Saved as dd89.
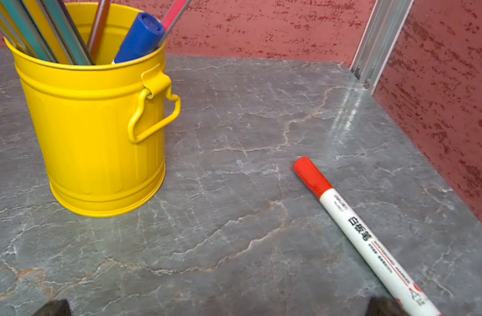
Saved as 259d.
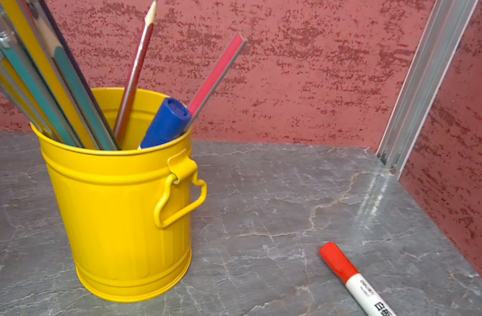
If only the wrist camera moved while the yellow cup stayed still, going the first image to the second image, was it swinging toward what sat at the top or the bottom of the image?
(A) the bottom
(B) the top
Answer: (B)
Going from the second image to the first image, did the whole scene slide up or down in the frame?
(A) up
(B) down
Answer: (A)
